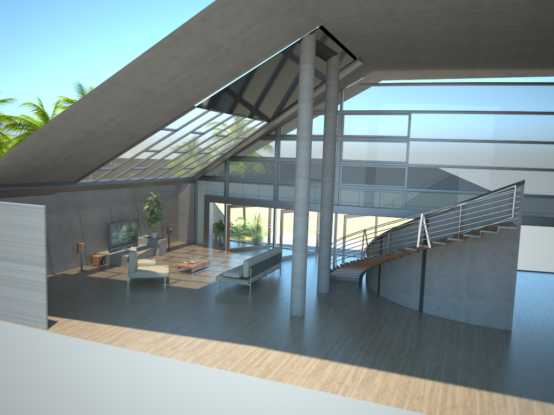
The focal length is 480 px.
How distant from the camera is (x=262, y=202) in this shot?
19021 mm

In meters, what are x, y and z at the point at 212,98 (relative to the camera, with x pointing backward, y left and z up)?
(-12.67, 1.69, 2.88)

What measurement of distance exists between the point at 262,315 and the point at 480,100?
10560 millimetres

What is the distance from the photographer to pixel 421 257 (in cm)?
1269

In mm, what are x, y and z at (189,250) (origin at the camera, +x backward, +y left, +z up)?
(-19952, 3634, -1789)

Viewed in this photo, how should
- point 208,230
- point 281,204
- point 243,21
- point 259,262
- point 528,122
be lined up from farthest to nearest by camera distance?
1. point 208,230
2. point 281,204
3. point 528,122
4. point 259,262
5. point 243,21

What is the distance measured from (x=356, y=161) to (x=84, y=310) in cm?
1046

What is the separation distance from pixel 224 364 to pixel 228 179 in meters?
11.7

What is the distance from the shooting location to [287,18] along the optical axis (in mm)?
10177

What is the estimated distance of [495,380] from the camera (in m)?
8.88

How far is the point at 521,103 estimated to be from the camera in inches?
631

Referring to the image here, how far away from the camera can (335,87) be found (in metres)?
13.7

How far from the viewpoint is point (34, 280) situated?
1060 cm

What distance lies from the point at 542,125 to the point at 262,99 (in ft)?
30.8

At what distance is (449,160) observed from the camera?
16.6 metres

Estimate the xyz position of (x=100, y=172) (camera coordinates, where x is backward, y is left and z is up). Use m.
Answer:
(-14.55, 5.34, 1.06)

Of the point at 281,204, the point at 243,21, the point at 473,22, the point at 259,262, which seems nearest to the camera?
the point at 243,21

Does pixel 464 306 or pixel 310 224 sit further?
pixel 310 224

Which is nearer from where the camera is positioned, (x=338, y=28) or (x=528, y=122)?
(x=338, y=28)

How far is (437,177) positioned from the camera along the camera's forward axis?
55.2ft

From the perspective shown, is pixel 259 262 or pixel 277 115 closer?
pixel 259 262

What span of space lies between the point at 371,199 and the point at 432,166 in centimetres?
241

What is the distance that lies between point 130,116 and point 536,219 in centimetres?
1319
